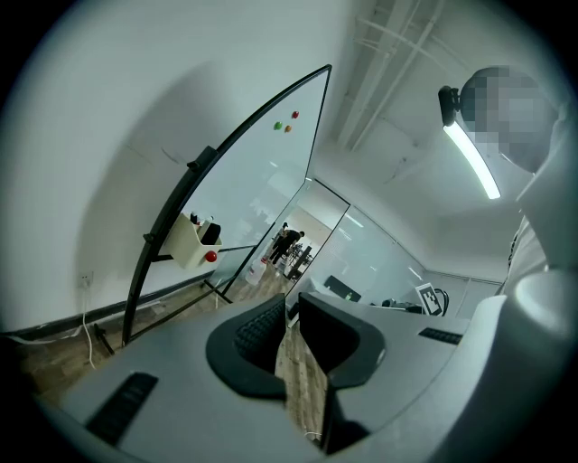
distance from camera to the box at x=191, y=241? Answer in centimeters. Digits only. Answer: 28.0
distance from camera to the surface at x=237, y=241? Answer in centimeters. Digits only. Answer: 81.5
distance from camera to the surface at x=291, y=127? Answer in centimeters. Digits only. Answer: 47.5
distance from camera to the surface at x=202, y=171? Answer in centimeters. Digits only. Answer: 26.8
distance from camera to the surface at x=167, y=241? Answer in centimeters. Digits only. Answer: 28.2
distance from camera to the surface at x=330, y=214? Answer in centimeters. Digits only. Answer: 316.4
